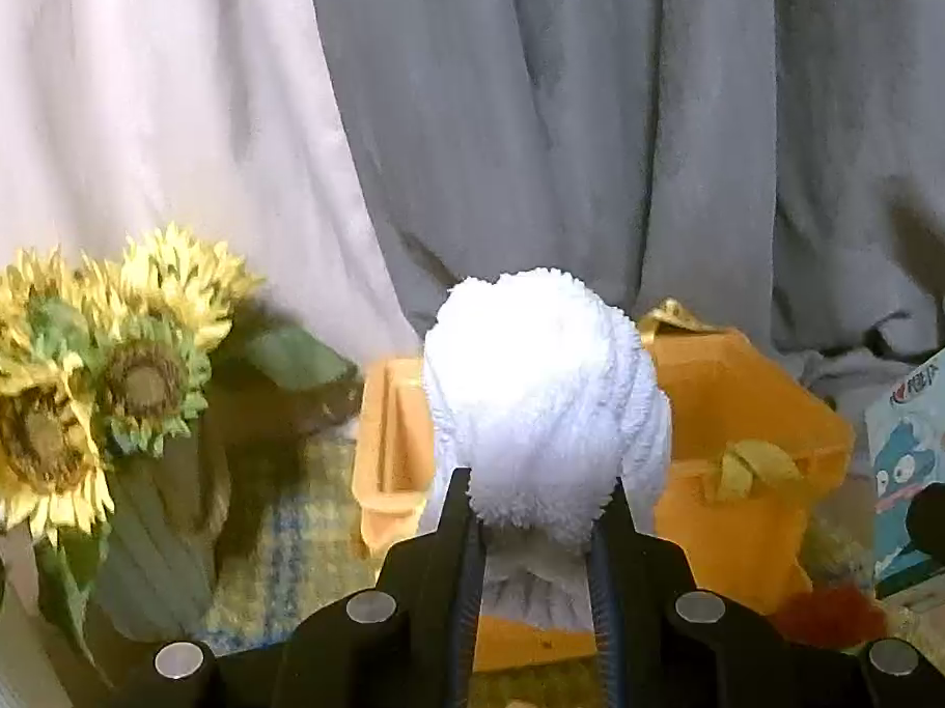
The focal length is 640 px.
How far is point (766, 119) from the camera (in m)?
0.45
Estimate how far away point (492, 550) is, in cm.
10.6
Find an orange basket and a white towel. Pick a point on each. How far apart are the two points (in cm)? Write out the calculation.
Orange basket: at (728, 395), depth ≈ 48.3 cm
White towel: at (544, 395), depth ≈ 11.3 cm
Offset across the image ≈ 15.7 cm
Depth offset = 48.3 − 11.3 = 37.0 cm
Total distance = √(offset across the image² + depth offset²) = √(15.7² + 37.0²) = 40.2 cm
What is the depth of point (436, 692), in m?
0.06
